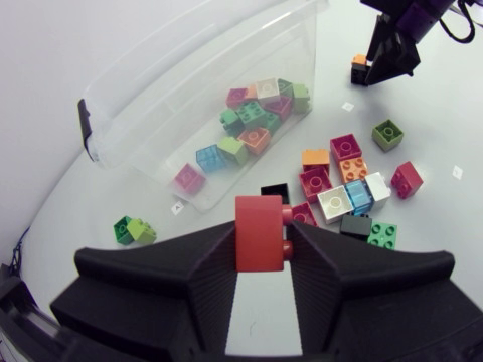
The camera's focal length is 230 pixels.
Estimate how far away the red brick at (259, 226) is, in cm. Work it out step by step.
Real size ≈ 3.1 cm
Edges: (259, 195), (259, 272)
Apparent size = 272 − 195 = 77 px
Distance = focal length × real size ÷ apparent size = 230 × 3.1 ÷ 77 = 9.3 cm
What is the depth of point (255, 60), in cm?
19.1
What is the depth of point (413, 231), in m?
0.21
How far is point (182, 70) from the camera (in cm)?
30.5
